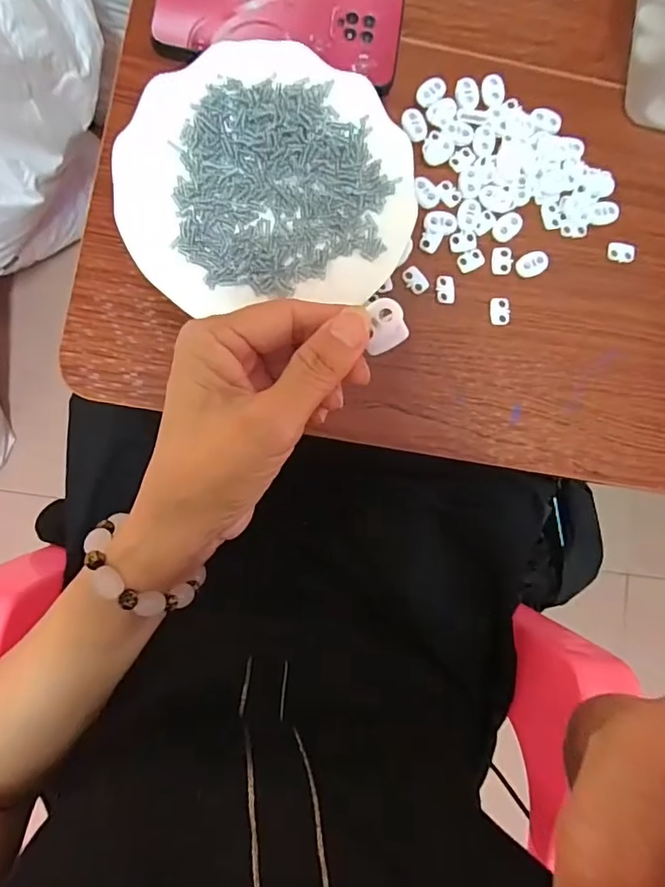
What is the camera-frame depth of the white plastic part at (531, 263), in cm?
35.2
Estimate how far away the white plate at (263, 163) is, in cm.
33.2
